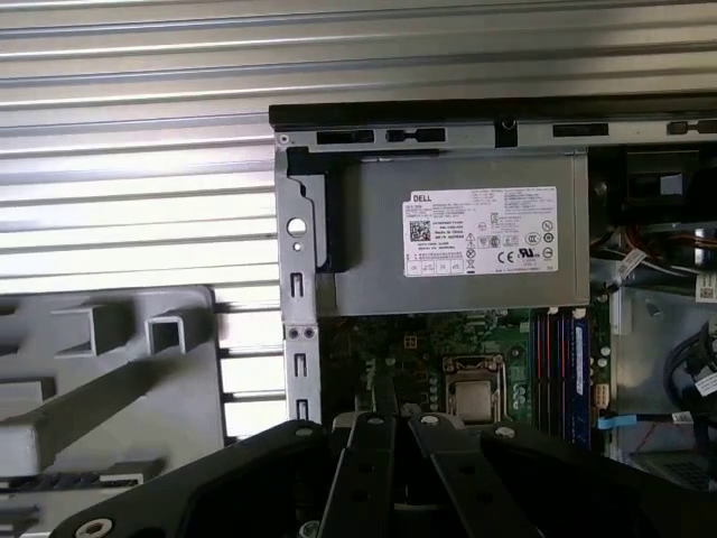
[INFO] 3D distance between the surface at 468,61 and the surface at 602,183: 5.9 inches
[INFO] the surface at 426,429 z-depth: 4.5 inches
[INFO] range to the surface at 429,132: 8.2 inches
[INFO] viewer distance to the surface at 472,239: 8.7 inches
[INFO] real distance the surface at 677,48 to the surface at 429,132: 11.7 inches
[INFO] Euclidean distance the surface at 426,429 to the surface at 671,417: 14.2 inches
[INFO] lens-to-surface at 468,61 distance: 14.3 inches
[INFO] the surface at 677,48 depth value: 14.2 inches
